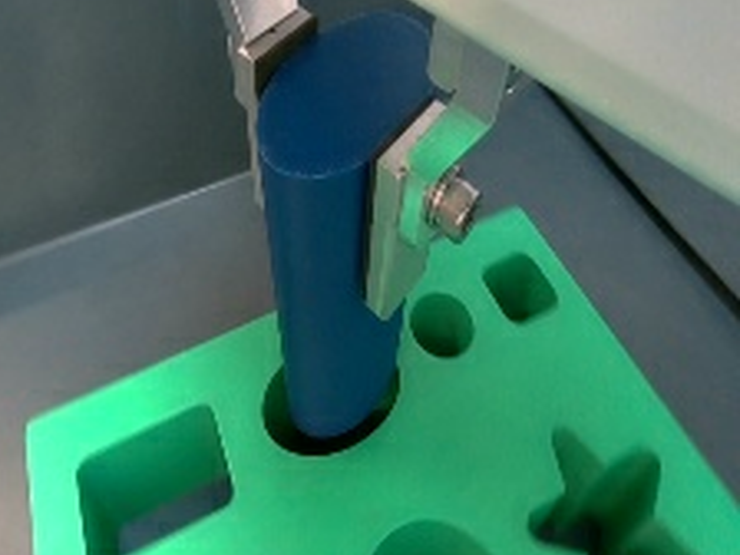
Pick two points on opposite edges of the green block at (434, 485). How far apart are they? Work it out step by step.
Physical size ~ 24.8 cm
Opposite edges: (31, 485), (718, 485)
Size in the image = 718 - 31 = 687 px
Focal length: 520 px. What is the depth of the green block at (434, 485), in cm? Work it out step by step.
Depth = focal length * physical size / size in the image = 520 * 24.8 / 687 = 18.8 cm
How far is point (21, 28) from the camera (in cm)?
24.8
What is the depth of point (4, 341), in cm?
27.8
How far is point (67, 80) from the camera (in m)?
0.269
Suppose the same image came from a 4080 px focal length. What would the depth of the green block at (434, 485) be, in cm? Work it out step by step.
Depth = focal length * physical size / size in the image = 4080 * 24.8 / 687 = 147.3 cm
